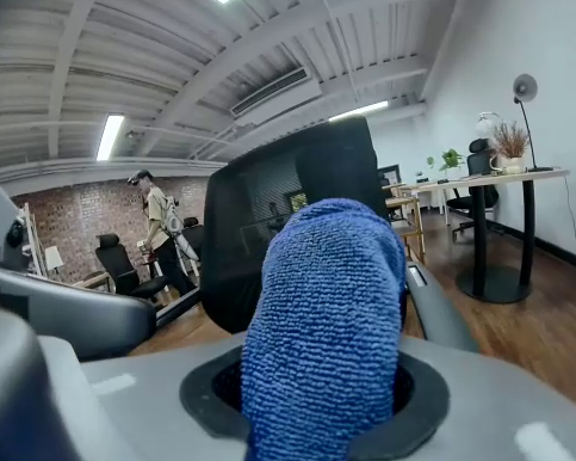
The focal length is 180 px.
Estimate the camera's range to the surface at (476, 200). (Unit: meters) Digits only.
0.690
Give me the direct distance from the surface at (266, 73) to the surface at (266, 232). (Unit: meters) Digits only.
3.109
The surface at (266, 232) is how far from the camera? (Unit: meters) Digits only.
0.412
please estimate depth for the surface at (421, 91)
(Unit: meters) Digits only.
2.577
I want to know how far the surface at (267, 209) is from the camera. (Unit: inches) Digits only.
16.6
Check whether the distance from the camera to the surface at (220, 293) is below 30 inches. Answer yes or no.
yes
